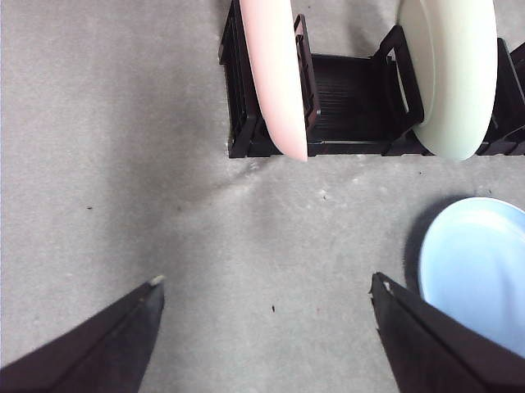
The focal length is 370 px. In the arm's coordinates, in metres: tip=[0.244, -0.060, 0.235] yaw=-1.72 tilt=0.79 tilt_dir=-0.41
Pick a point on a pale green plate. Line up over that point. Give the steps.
Pale green plate: at (450, 74)
Where the gripper would land: (206, 328)
Error right in the image ≈ 0.154 m
Error up in the image ≈ 0.170 m
Image right, in the arm's axes = (cos(yaw), sin(yaw)) = (cos(-1.72), sin(-1.72)) = (-0.149, -0.989)
Image up, in the arm's axes = (-sin(yaw), cos(yaw)) = (0.989, -0.149)
Move = error right · image right + error up · image up = 0.154 · (-0.149, -0.989) + 0.170 · (0.989, -0.149) = (0.145, -0.178) m
Goal = tip + move = (0.244, -0.060) + (0.145, -0.178) = (0.389, -0.238) m
Length of the move = √(0.145² + (-0.178)²) = 0.230 m
Lined up before the move (within 0.02 m)? 0.230 ≥ 0.02, so no
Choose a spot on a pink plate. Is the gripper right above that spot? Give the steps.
Pink plate: at (274, 74)
Where the gripper would land: (206, 328)
Error right in the image ≈ 0.018 m
Error up in the image ≈ 0.139 m
Image right, in the arm's axes = (cos(yaw), sin(yaw)) = (cos(-1.72), sin(-1.72)) = (-0.149, -0.989)
Image up, in the arm's axes = (-sin(yaw), cos(yaw)) = (0.989, -0.149)
Move = error right · image right + error up · image up = 0.018 · (-0.149, -0.989) + 0.139 · (0.989, -0.149) = (0.135, -0.039) m
Goal = tip + move = (0.244, -0.060) + (0.135, -0.039) = (0.379, -0.099) m
Length of the move = √(0.135² + (-0.039)²) = 0.141 m
Lined up (within 0.02 m)? 0.141 ≥ 0.02, so no
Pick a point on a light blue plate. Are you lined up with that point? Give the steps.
Light blue plate: at (480, 261)
Where the gripper would land: (206, 328)
Error right in the image ≈ 0.286 m
Error up in the image ≈ 0.069 m
Image right, in the arm's axes = (cos(yaw), sin(yaw)) = (cos(-1.72), sin(-1.72)) = (-0.149, -0.989)
Image up, in the arm's axes = (-sin(yaw), cos(yaw)) = (0.989, -0.149)
Move = error right · image right + error up · image up = 0.286 · (-0.149, -0.989) + 0.069 · (0.989, -0.149) = (0.026, -0.293) m
Goal = tip + move = (0.244, -0.060) + (0.026, -0.293) = (0.270, -0.353) m
Length of the move = √(0.026² + (-0.293)²) = 0.294 m
Lined up (within 0.02 m)? 0.294 ≥ 0.02, so no
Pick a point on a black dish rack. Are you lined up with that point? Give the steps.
Black dish rack: at (353, 91)
Where the gripper would land: (206, 328)
Error right in the image ≈ 0.148 m
Error up in the image ≈ 0.254 m
Image right, in the arm's axes = (cos(yaw), sin(yaw)) = (cos(-1.72), sin(-1.72)) = (-0.149, -0.989)
Image up, in the arm's axes = (-sin(yaw), cos(yaw)) = (0.989, -0.149)
Move = error right · image right + error up · image up = 0.148 · (-0.149, -0.989) + 0.254 · (0.989, -0.149) = (0.229, -0.184) m
Goal = tip + move = (0.244, -0.060) + (0.229, -0.184) = (0.473, -0.244) m
Length of the move = √(0.229² + (-0.184)²) = 0.294 m
Lined up (within 0.02 m)? 0.294 ≥ 0.02, so no
